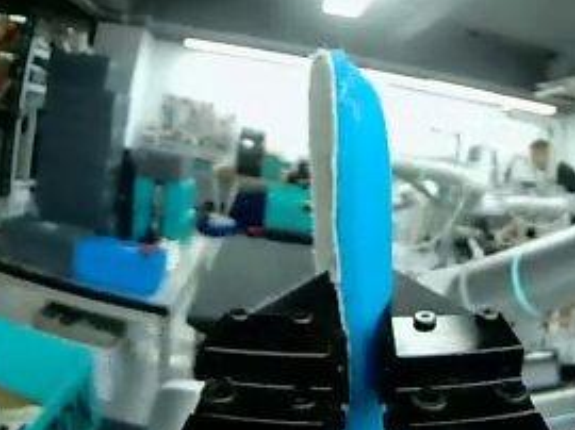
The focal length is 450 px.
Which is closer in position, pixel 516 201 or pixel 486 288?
pixel 486 288

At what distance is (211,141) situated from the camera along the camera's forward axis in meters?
4.964

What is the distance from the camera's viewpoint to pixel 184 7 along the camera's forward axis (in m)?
4.564

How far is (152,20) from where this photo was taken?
179.58 inches

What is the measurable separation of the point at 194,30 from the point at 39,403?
15.080 ft

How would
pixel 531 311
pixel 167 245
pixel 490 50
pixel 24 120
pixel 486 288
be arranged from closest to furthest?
pixel 531 311, pixel 486 288, pixel 167 245, pixel 24 120, pixel 490 50

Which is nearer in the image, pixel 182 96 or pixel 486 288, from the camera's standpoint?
pixel 486 288

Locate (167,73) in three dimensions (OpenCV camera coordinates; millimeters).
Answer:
(-1442, -1572, 4940)

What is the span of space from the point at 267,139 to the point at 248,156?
1.866ft

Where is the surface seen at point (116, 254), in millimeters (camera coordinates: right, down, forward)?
(-584, 154, 1460)

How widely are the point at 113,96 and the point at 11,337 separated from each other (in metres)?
1.215

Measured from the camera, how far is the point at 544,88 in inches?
175.15

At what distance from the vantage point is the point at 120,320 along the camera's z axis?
1491mm

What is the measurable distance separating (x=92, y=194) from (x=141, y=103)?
3623 millimetres

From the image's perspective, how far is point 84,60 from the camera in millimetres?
1604

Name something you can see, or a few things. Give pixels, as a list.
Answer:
- thin insole (350, 207)

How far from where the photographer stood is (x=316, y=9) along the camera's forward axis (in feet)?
14.891

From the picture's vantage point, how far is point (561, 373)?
1795 millimetres
